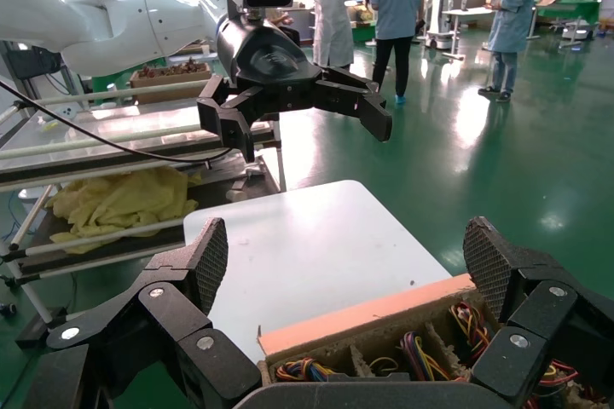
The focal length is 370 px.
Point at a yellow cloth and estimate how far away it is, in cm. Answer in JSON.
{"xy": [118, 199], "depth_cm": 152.0}
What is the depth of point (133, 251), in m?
1.567
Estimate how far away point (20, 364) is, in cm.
156.2
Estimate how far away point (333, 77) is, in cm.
34.7
